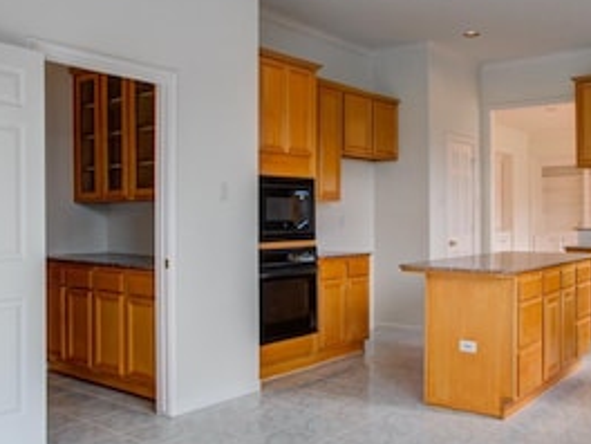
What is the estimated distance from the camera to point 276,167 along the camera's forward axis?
4.91 meters

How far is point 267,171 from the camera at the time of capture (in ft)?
15.9

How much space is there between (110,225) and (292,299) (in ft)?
6.05

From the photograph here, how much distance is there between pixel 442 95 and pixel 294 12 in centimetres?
187

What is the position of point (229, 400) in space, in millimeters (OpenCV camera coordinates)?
(-414, 1164, 4171)

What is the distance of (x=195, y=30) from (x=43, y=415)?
237 cm

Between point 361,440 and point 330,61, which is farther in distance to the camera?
point 330,61

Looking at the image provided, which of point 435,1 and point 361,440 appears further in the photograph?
point 435,1

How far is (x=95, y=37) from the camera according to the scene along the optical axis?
3.48 m

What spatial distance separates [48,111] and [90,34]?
2173mm

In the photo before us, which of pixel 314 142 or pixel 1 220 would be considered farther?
pixel 314 142

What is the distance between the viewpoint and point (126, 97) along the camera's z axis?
4.69m

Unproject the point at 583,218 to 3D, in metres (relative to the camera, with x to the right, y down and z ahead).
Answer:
(4.10, -0.05, 8.58)

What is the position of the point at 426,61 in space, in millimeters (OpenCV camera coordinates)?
(1335, -1610, 6196)

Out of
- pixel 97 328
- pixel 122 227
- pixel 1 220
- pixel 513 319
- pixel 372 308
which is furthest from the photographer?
pixel 372 308

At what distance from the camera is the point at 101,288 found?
4.49 metres

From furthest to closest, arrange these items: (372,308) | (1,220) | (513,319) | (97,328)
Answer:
(372,308)
(97,328)
(513,319)
(1,220)

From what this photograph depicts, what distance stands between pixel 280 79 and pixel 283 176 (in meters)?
0.76

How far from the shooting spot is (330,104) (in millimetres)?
5519

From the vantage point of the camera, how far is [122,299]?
14.2 feet

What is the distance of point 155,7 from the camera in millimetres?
3763

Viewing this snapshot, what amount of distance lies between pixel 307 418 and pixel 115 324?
150 centimetres

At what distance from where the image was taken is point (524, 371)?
376 cm
